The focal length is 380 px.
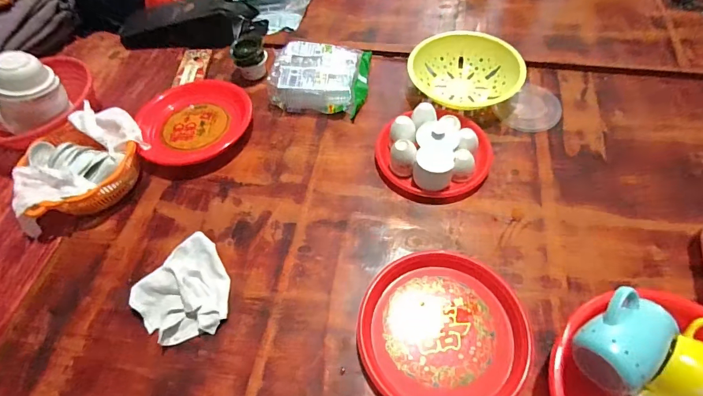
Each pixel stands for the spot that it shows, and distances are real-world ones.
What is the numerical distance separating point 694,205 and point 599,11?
0.594 m

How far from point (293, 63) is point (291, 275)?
1.607ft

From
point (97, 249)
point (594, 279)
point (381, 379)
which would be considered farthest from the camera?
point (97, 249)

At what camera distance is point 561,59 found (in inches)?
36.49

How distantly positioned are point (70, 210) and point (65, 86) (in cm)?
32.2

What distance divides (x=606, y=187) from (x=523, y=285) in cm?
27.2

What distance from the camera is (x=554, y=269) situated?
0.639 m

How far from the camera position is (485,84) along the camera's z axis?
89.4 cm

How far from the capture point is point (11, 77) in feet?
2.520

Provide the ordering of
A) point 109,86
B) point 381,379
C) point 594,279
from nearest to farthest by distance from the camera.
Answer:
point 381,379
point 594,279
point 109,86

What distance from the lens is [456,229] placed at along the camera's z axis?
69.7 cm

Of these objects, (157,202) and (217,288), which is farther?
(157,202)

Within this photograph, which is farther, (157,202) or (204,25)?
(204,25)

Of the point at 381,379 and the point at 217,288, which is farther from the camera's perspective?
the point at 217,288

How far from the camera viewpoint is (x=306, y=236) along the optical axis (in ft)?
2.343

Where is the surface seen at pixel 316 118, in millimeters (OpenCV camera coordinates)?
(-80, -183, 876)

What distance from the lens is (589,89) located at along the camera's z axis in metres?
0.867

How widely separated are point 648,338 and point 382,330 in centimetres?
34.3

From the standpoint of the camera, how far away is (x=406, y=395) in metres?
0.556

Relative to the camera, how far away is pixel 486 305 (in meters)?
0.620

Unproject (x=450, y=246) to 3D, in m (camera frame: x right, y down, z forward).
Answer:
(0.176, 0.086, 0.682)

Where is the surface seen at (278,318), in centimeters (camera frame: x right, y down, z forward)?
(-12.1, 19.9, 63.4)

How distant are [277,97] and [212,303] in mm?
468
